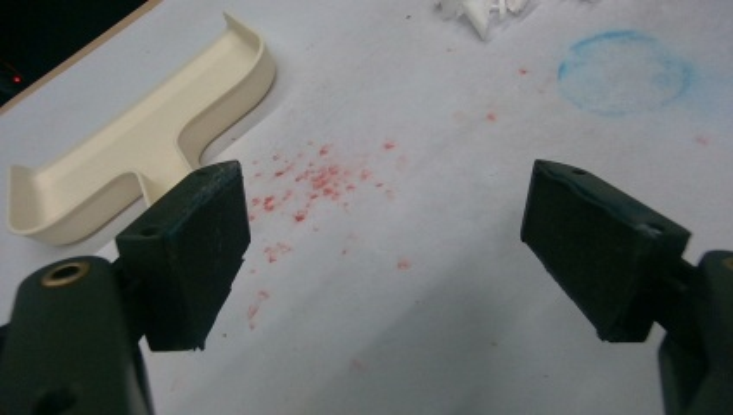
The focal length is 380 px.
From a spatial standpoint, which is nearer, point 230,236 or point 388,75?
point 230,236

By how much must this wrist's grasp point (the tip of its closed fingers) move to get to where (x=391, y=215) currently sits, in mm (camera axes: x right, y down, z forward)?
(5, 8, 42)

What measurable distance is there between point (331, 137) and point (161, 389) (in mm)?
127

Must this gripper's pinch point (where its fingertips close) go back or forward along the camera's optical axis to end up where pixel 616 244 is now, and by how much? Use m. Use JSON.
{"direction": "back", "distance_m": 0.035}

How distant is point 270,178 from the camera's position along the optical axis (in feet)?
0.598

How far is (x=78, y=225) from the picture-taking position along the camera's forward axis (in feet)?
0.637

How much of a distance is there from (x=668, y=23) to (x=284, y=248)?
18.7 centimetres

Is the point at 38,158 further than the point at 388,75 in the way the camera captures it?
Yes

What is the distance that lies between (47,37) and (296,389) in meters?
1.801

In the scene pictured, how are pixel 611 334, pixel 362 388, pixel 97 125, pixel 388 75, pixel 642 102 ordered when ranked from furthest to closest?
1. pixel 97 125
2. pixel 388 75
3. pixel 642 102
4. pixel 362 388
5. pixel 611 334

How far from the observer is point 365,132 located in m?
0.178

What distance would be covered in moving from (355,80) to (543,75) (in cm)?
9.3

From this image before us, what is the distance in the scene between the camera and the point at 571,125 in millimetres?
146

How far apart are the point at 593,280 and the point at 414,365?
6.1 centimetres

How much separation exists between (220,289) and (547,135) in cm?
12.9

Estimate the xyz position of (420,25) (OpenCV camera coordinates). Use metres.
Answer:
(0.030, -0.102, 0.209)

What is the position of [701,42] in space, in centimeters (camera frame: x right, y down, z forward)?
(13.1, -6.5, 14.7)

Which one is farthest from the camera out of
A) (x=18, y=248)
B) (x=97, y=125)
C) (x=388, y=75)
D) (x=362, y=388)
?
(x=97, y=125)

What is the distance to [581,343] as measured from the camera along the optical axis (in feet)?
0.351

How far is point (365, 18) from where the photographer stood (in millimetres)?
231

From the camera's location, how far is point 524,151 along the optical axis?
0.479 ft

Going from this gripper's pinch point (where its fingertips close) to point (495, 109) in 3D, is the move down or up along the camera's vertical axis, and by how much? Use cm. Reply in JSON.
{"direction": "up", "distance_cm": 3.8}

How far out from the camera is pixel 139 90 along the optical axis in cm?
27.7

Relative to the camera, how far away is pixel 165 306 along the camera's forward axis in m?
0.071

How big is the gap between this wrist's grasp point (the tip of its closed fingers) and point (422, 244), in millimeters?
39

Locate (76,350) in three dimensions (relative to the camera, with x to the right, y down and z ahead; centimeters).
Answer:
(-3.9, 1.9, 5.0)

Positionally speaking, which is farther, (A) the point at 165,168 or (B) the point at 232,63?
(B) the point at 232,63
